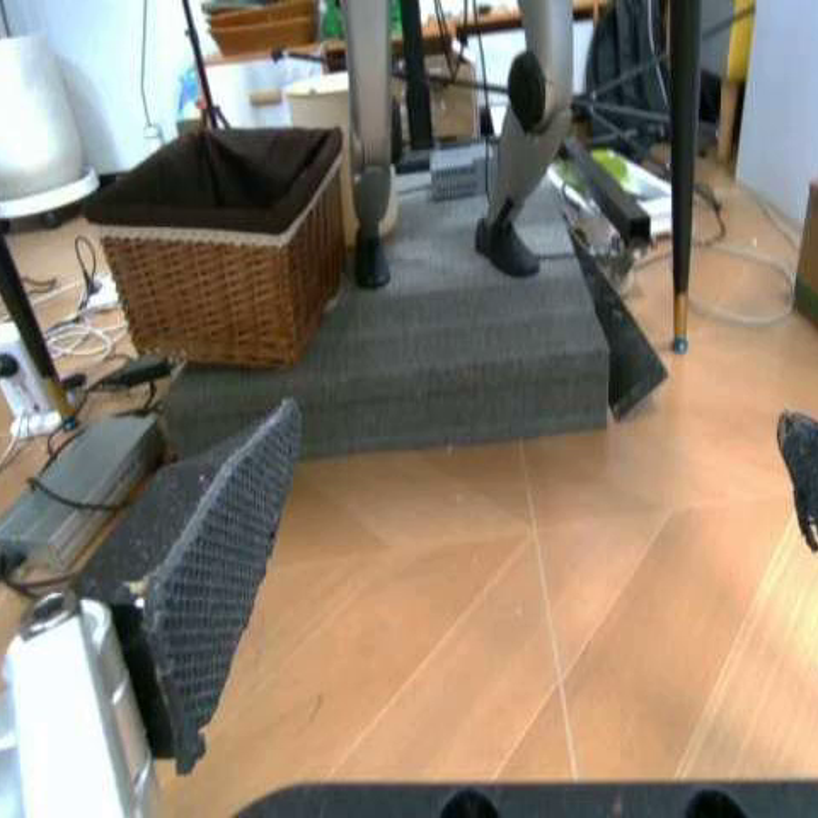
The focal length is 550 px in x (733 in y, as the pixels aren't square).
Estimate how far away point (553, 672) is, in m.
0.660
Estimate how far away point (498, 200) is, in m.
1.142
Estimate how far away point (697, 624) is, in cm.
68.3
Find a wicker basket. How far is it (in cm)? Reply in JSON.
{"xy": [208, 297], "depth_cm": 92.8}
